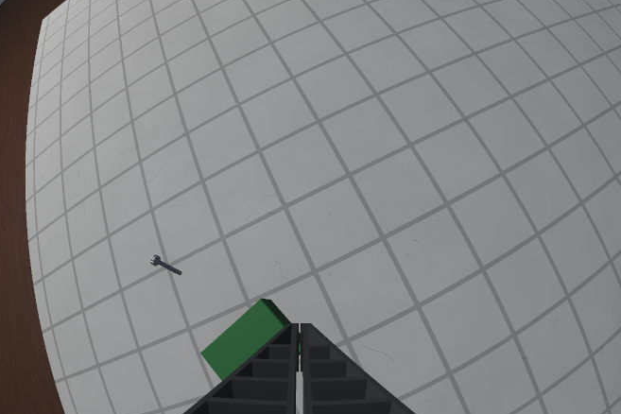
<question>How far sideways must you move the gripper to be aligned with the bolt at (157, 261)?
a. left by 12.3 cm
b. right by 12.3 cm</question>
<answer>a. left by 12.3 cm</answer>
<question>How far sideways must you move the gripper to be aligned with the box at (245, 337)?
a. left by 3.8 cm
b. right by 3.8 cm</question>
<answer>a. left by 3.8 cm</answer>
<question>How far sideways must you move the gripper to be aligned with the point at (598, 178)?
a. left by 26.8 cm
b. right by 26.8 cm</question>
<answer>b. right by 26.8 cm</answer>
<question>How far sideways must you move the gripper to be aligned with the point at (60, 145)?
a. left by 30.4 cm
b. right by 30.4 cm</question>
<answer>a. left by 30.4 cm</answer>
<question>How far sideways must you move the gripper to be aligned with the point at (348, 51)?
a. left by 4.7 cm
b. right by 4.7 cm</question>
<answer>b. right by 4.7 cm</answer>
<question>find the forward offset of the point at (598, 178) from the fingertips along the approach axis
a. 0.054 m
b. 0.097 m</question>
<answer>b. 0.097 m</answer>
